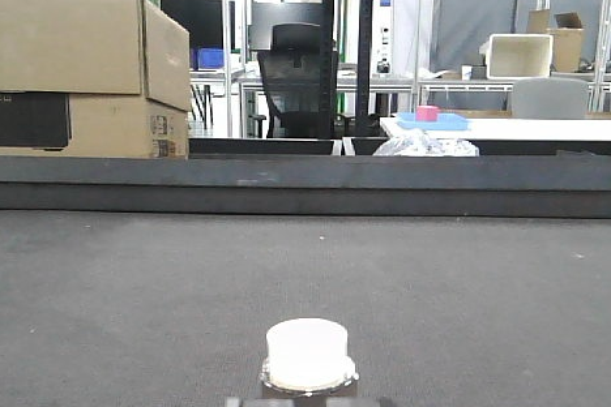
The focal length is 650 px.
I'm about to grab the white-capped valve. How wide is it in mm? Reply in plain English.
The span of the white-capped valve from edge to edge is 42 mm.

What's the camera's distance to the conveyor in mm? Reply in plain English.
The estimated depth of the conveyor from the camera is 563 mm.

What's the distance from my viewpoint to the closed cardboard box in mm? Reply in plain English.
In camera coordinates, the closed cardboard box has a depth of 903 mm.

